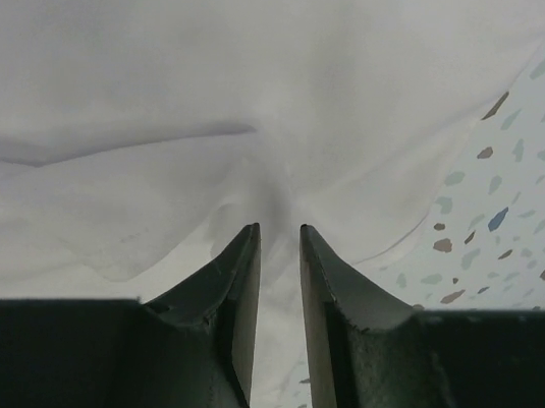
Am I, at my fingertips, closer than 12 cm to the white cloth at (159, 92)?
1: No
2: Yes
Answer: 2
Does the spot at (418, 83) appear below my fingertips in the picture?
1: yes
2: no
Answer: 2
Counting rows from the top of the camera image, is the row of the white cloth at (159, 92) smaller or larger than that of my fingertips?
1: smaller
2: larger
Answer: 1
